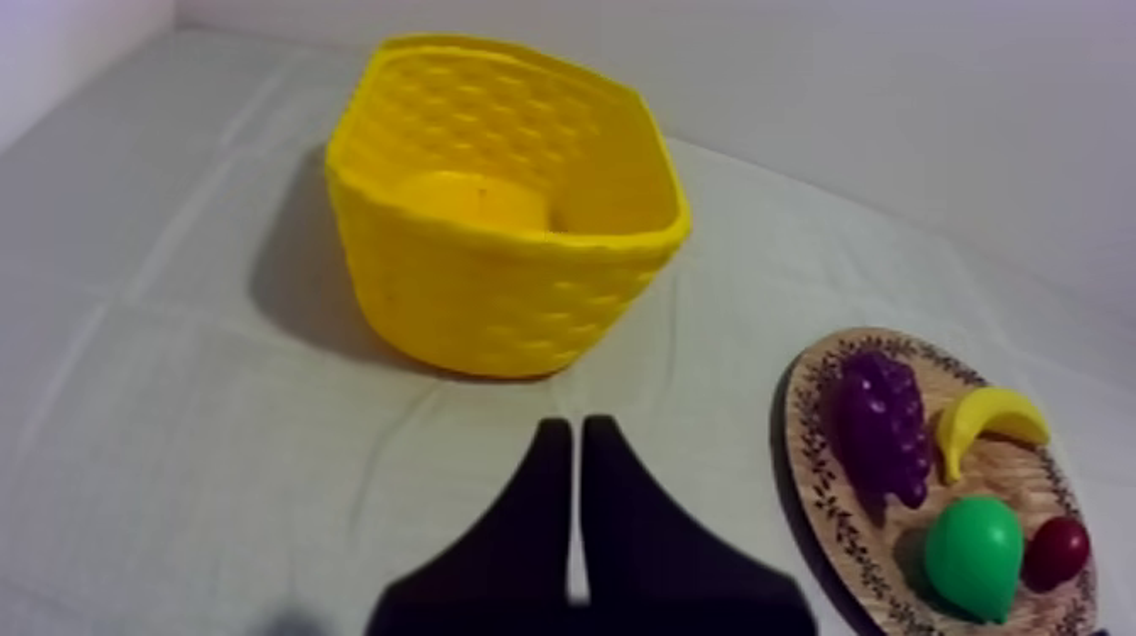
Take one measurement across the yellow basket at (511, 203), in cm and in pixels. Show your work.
Physical size ≈ 17.8 cm
Edges: (331, 138), (649, 280)
Size in the image = √((649 − 331)² + (280 − 138)²) = 348 px
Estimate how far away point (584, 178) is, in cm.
48.5
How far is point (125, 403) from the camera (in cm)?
27.8
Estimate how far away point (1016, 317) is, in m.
0.67
